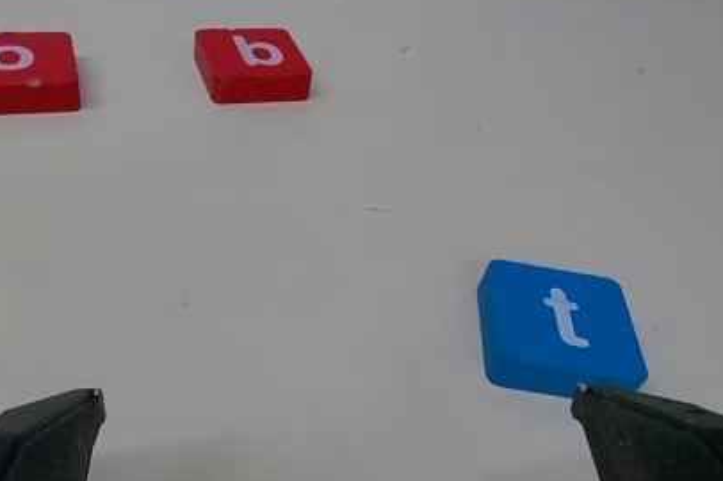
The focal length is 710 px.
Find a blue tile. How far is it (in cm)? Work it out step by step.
Position in the image: (556, 328)
Endpoints: (482, 319), (638, 345)
Size in pixels = √((638 − 482)² + (345 − 319)²) = 158 px
Actual size ≈ 3.4 cm
Depth = focal length × actual size ÷ size in pixels = 710 × 3.4 ÷ 158 = 15.3 cm
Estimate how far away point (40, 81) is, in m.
0.190
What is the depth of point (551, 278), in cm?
16.3
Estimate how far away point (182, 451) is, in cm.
12.3
